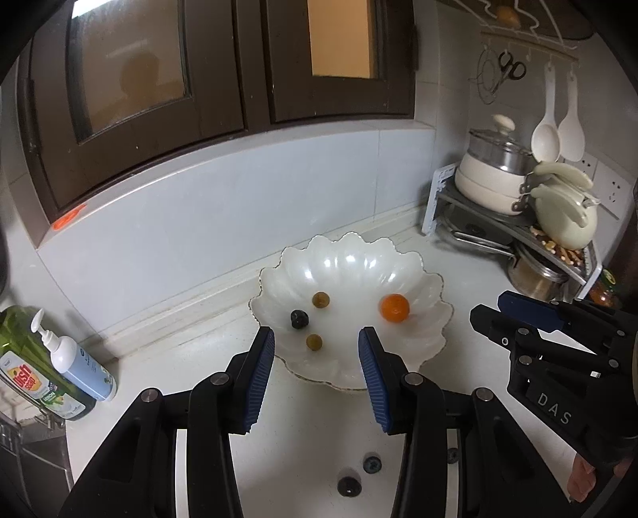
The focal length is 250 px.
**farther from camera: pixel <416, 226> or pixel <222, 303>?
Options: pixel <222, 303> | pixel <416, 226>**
pixel <416, 226>

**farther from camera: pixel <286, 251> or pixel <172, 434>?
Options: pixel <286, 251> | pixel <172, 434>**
pixel <286, 251>

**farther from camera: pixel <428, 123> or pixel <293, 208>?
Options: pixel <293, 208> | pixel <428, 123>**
pixel <428, 123>

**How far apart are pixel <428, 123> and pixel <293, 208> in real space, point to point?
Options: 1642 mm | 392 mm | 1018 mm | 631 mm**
392 mm

